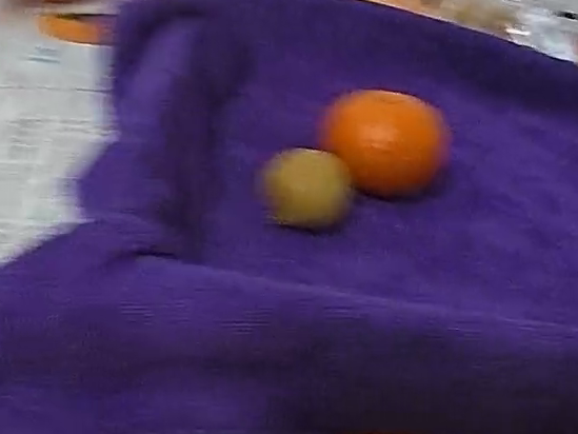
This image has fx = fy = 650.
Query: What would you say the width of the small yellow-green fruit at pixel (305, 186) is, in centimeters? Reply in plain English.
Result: A gripper closing on the small yellow-green fruit at pixel (305, 186) needs an opening of about 3 centimeters.
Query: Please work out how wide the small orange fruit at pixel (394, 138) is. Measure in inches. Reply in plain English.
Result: Width-wise, the small orange fruit at pixel (394, 138) comes in at 2 inches.
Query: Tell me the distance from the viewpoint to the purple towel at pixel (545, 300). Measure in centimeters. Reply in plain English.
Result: The purple towel at pixel (545, 300) appears at a camera distance of 22 centimeters.
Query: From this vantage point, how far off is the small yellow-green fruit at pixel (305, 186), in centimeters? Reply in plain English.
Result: From where the picture was taken, the small yellow-green fruit at pixel (305, 186) is about 19 centimeters away.
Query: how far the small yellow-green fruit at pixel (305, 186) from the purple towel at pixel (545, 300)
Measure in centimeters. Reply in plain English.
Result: The distance separating the small yellow-green fruit at pixel (305, 186) and the purple towel at pixel (545, 300) is roughly 9 centimeters.
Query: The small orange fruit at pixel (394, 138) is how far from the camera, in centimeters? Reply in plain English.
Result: Relative to the camera, the small orange fruit at pixel (394, 138) sits at a depth of 21 centimeters.
